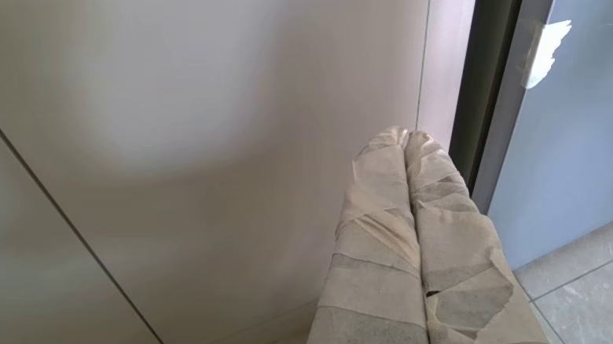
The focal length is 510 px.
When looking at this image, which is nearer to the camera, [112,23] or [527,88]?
[112,23]

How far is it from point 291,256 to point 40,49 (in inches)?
18.90

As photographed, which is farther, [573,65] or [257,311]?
[257,311]

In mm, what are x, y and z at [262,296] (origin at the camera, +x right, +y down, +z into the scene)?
(-69, 202, 836)

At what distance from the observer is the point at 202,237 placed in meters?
0.650

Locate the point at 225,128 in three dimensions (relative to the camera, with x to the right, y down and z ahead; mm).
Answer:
(-82, -45, 541)

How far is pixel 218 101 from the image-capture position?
51.2 cm

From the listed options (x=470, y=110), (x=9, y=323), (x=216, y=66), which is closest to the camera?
(x=216, y=66)

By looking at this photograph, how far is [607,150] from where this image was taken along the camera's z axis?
81.9cm

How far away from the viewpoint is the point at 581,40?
57.3cm

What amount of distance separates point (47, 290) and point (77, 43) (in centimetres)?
30.8

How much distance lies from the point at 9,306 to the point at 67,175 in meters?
0.191

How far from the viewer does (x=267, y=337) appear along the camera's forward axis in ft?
3.143

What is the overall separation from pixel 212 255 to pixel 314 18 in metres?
0.349

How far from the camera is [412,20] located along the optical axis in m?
0.558

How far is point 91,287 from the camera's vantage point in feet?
2.020

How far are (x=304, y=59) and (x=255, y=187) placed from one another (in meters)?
0.179

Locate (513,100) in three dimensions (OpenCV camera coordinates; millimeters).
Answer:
(265, -92, 630)

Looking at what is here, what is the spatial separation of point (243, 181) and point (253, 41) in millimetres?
189

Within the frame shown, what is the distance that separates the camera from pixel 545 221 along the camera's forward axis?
92.5 centimetres

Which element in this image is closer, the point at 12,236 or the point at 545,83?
the point at 12,236

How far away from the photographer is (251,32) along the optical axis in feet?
1.559

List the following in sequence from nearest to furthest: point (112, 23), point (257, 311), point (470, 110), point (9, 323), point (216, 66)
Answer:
point (112, 23)
point (216, 66)
point (9, 323)
point (470, 110)
point (257, 311)
